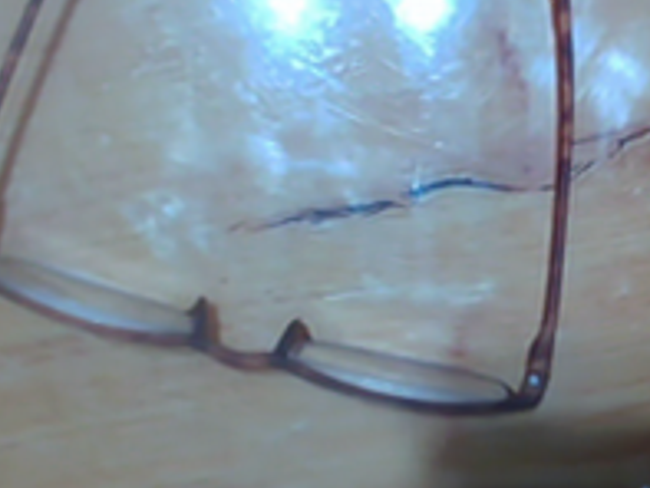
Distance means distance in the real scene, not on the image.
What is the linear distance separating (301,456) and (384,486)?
20 mm

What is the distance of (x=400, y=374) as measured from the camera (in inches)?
13.48

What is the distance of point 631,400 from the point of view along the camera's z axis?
33.9 cm

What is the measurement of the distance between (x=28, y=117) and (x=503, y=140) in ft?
0.355

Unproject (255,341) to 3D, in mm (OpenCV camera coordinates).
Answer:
(-16, 22, 344)

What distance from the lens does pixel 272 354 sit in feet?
1.129

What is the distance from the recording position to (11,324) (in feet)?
1.141

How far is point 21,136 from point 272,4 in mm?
64

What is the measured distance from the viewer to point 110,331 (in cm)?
34.6

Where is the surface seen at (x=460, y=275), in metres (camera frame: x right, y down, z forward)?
(0.031, 0.007, 0.340)

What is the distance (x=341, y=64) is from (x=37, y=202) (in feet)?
0.249

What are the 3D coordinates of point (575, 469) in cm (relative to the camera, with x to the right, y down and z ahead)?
(5.8, 5.2, 34.1)

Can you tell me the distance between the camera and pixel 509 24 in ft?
1.104

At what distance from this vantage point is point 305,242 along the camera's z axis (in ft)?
1.123

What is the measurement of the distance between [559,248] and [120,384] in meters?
0.105

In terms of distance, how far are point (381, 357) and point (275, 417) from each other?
28 mm

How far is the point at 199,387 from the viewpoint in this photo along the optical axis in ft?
1.134

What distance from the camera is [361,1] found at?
1.111ft
